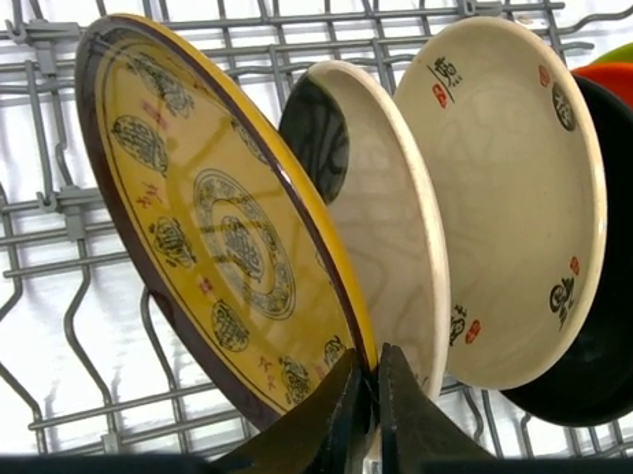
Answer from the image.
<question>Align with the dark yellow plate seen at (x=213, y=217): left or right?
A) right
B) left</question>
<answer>B</answer>
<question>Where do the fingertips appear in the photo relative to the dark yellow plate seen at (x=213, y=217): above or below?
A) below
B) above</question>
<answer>A</answer>
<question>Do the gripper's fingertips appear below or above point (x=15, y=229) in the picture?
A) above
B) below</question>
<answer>B</answer>
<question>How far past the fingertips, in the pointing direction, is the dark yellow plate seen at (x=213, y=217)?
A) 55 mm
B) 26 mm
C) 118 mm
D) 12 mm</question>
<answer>A</answer>
